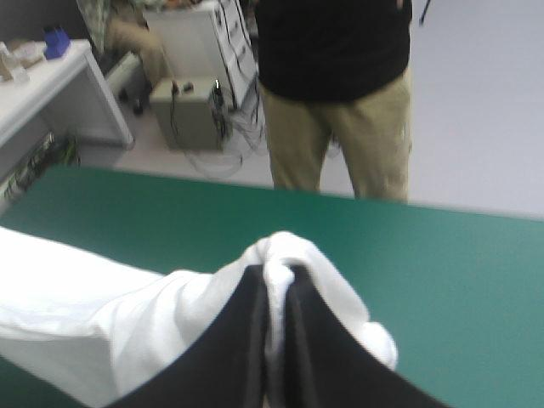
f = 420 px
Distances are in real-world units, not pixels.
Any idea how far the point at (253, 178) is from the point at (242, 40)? About 0.83 meters
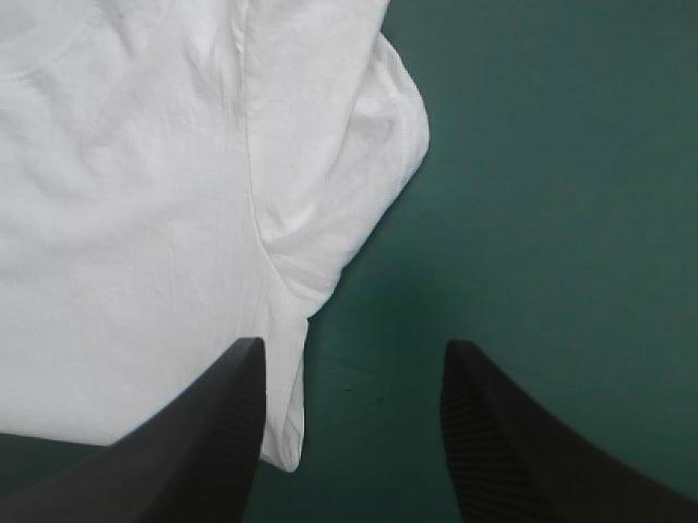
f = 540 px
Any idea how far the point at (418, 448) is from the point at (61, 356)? About 0.21 meters
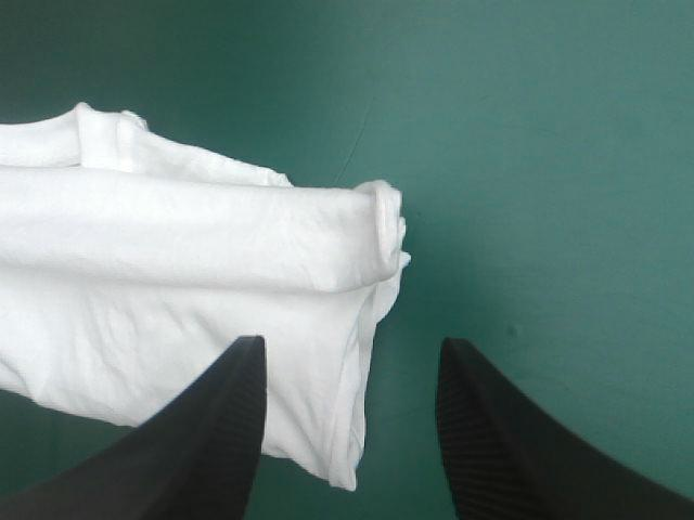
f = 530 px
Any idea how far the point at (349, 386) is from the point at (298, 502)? About 0.08 meters
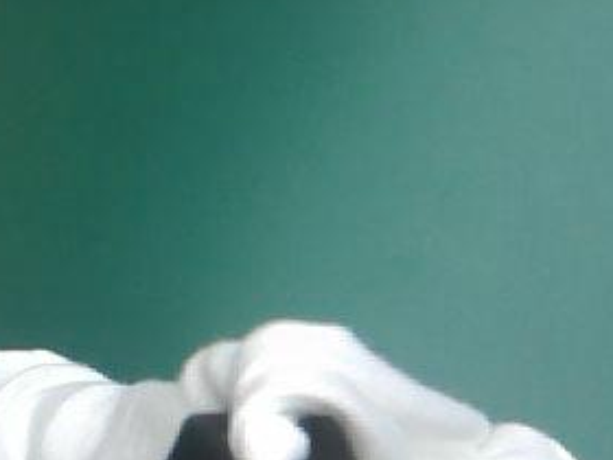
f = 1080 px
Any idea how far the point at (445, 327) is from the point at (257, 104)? About 0.11 meters
